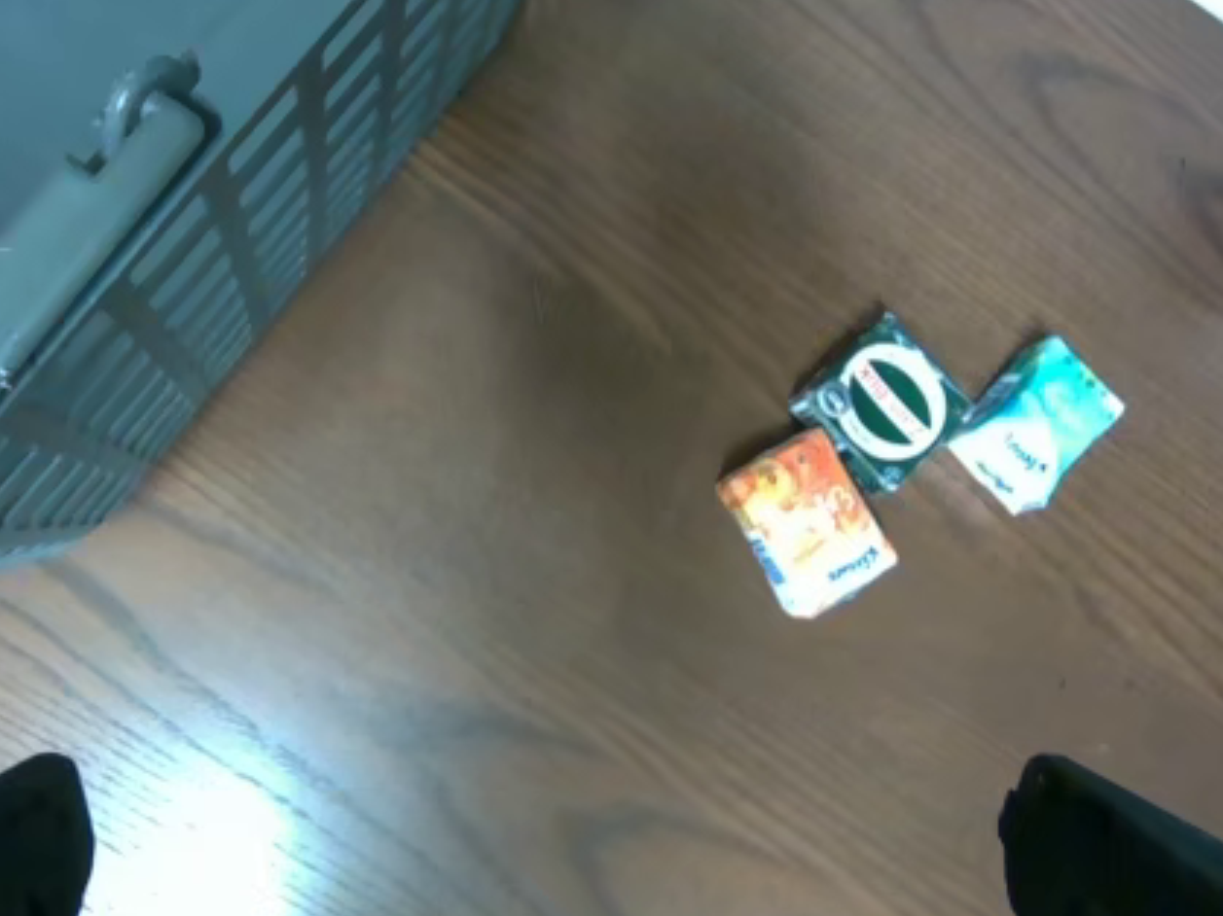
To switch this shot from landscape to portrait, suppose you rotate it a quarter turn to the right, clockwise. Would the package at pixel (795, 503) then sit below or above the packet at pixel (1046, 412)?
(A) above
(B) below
A
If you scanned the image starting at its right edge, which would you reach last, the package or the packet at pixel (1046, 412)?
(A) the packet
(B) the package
B
